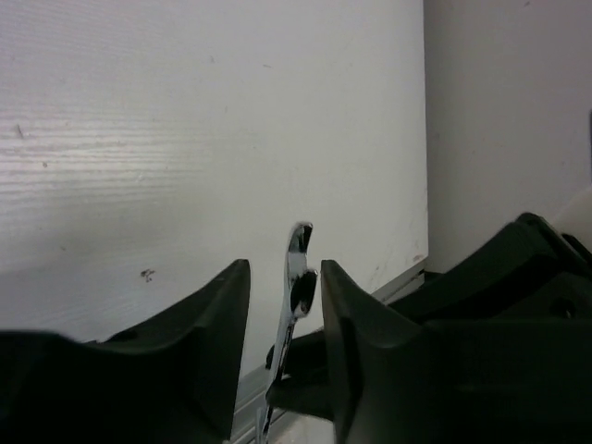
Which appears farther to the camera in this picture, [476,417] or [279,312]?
[279,312]

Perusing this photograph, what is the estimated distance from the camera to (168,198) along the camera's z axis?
0.258 metres

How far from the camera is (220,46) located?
0.953 feet

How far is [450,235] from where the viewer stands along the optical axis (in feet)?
2.307

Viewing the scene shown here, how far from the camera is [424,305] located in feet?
0.496

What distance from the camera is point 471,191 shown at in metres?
0.668

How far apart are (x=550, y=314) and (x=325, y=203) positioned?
304mm

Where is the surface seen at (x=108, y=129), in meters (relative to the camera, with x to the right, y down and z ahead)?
(-0.118, -0.061, 0.224)

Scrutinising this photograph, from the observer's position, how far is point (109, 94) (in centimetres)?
22.3

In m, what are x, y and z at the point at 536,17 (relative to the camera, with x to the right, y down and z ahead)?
(0.382, -0.336, 0.573)

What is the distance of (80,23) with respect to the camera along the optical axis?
0.209 metres

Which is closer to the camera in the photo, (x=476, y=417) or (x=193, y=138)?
(x=476, y=417)

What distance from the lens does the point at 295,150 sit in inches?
14.54

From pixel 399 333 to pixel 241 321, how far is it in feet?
0.236

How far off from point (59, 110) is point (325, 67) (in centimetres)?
28.6

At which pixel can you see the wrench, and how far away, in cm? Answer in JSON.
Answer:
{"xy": [298, 269], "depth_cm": 12.9}

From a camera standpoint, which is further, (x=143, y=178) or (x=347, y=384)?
(x=143, y=178)

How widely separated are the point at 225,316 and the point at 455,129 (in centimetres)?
68.0
